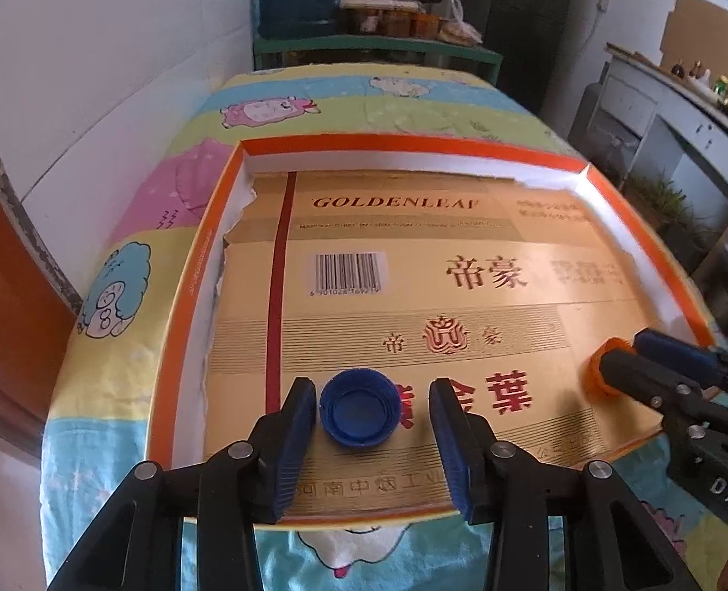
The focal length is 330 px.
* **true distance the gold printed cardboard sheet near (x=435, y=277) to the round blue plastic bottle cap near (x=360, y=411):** 0.082m.
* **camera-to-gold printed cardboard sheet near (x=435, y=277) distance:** 0.169m.
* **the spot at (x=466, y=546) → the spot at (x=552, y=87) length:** 2.638m.
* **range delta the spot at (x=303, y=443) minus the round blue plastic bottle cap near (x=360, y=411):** -0.023m.
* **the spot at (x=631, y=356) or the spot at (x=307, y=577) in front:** The spot at (x=307, y=577).
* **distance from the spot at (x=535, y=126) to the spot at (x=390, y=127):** 0.234m.
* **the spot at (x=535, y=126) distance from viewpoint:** 0.378m.
